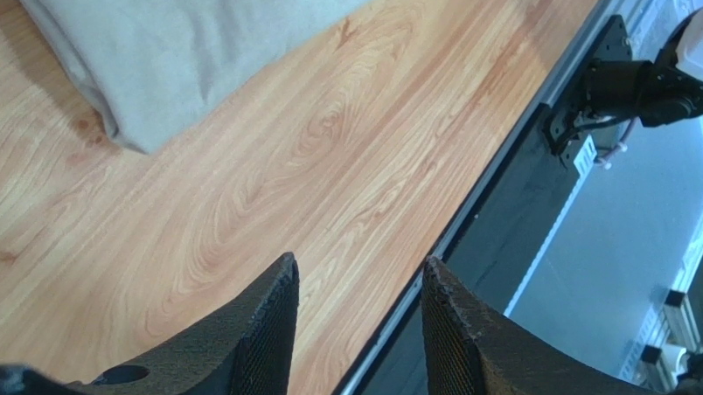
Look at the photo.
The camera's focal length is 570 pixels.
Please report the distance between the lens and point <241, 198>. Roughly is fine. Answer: Somewhere near 15 in.
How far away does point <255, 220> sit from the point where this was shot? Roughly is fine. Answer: Approximately 15 in.
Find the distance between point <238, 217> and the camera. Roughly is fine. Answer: Around 15 in.
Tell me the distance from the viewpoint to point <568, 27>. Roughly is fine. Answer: Around 24 in.
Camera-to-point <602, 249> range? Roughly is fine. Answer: About 29 in from the camera.
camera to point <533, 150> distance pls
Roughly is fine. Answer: The depth is 24 in.
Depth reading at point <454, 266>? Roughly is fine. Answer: Roughly 21 in.
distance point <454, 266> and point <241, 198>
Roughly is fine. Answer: Somewhere around 10 in.
